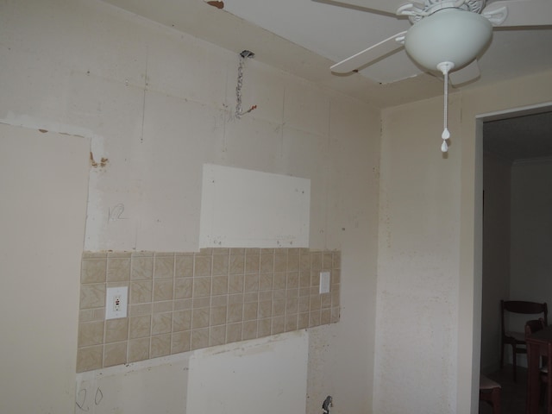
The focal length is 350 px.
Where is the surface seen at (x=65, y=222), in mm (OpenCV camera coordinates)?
(-765, 58, 1292)

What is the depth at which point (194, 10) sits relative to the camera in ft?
4.58

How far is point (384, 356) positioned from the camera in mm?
2373

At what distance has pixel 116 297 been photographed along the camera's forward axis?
139 cm

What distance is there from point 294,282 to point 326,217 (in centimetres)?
44

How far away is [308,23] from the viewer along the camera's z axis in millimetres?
1473

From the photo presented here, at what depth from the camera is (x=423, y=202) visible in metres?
2.28

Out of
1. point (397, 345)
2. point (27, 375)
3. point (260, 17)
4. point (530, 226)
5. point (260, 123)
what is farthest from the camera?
point (530, 226)

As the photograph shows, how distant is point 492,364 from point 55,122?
192 inches

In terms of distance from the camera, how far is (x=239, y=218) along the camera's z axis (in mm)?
1746

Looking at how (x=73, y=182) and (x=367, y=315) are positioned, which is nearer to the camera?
(x=73, y=182)

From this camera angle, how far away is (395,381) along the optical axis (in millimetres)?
2303

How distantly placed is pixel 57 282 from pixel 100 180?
1.31ft

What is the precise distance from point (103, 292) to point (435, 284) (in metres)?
1.84

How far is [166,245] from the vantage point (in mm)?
1530

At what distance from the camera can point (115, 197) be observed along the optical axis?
55.4 inches

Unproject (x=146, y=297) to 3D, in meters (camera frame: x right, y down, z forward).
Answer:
(-0.54, 0.38, 1.46)

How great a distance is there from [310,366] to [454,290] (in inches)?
37.8

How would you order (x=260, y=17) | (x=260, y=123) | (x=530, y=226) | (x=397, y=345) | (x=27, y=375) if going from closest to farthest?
(x=27, y=375) → (x=260, y=17) → (x=260, y=123) → (x=397, y=345) → (x=530, y=226)

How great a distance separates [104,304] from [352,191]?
155 centimetres

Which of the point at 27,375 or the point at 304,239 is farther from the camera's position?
the point at 304,239

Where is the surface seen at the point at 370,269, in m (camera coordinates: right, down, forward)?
(0.64, 0.42, 2.40)

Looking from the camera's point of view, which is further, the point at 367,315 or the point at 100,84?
the point at 367,315
